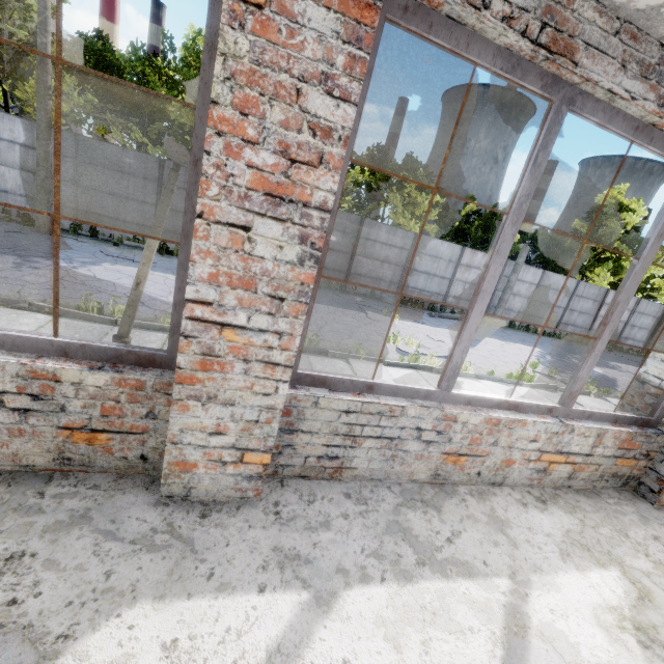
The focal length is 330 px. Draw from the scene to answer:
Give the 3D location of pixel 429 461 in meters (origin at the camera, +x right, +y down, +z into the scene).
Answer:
(0.78, 1.03, 2.65)

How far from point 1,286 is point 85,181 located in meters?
8.65

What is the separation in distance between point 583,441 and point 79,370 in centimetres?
393

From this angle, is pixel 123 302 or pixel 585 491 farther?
pixel 123 302

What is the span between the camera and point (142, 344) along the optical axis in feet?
20.5

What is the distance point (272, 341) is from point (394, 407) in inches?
42.9

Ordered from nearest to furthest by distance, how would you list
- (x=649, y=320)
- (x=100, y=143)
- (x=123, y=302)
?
(x=123, y=302), (x=100, y=143), (x=649, y=320)

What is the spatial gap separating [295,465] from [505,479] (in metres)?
1.94

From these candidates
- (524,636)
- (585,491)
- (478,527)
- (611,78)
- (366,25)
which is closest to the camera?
(366,25)

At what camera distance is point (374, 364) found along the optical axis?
8.24 m

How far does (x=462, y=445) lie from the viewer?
2.68 m

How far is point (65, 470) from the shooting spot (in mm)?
1990

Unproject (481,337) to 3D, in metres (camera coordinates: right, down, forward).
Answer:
(6.82, 0.26, 15.10)

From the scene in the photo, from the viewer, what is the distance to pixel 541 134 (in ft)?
6.77

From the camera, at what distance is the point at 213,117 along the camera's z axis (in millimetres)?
1376

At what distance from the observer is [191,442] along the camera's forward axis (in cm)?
189

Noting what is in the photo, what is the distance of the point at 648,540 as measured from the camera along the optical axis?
2.80 m

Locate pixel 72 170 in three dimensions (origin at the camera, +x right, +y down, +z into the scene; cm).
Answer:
(-1035, -642, 1322)

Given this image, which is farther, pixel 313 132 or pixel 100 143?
pixel 100 143

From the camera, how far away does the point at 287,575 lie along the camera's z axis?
176 centimetres

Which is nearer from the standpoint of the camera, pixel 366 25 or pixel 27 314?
pixel 366 25

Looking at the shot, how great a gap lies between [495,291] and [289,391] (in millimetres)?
20337

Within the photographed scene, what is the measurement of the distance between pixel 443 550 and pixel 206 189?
2.52 metres
